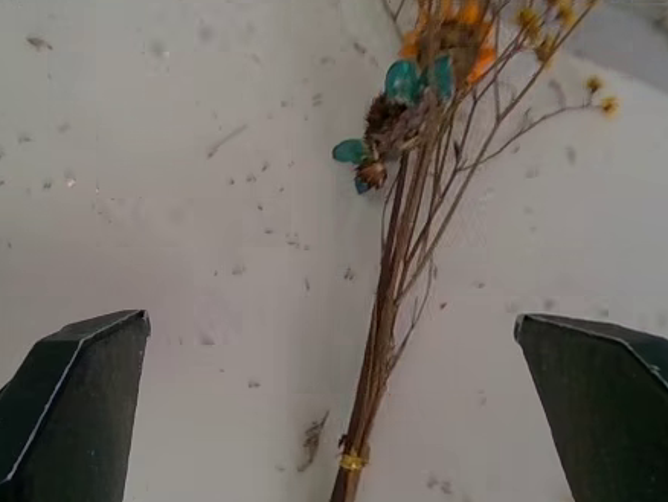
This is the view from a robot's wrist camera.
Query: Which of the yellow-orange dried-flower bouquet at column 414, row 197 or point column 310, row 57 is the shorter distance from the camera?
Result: yellow-orange dried-flower bouquet at column 414, row 197
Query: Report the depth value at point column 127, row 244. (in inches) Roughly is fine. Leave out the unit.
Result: 8
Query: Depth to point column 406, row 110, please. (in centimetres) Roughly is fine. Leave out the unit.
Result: 21
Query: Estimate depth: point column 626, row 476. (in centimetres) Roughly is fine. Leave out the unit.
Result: 8
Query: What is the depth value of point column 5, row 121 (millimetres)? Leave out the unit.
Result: 217
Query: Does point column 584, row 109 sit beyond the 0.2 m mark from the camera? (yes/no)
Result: yes
